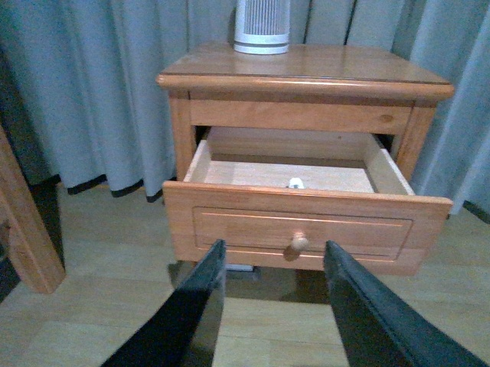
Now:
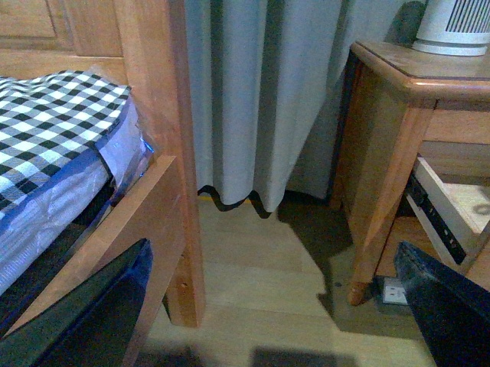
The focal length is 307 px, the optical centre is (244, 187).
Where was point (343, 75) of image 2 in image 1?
hidden
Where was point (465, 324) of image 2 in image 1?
on the gripper
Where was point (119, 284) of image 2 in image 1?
on the gripper
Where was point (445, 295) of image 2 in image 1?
on the gripper
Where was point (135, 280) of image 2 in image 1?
on the gripper
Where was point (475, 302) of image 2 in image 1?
on the gripper
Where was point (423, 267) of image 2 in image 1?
on the gripper
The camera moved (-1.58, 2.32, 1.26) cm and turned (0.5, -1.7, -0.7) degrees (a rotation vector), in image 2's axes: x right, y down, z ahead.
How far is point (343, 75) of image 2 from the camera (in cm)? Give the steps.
In image 1: hidden, so can't triangulate
Estimated depth ≈ 78.6 cm
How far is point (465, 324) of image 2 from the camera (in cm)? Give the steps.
In image 1: it moves with the camera, so can't triangulate
Estimated depth ≈ 7.3 cm
